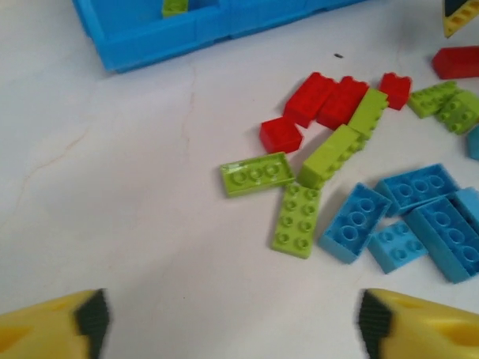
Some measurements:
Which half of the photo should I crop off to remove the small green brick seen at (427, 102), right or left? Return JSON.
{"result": "right"}

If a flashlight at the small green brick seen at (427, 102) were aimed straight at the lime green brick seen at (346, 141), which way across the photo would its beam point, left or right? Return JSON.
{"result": "left"}

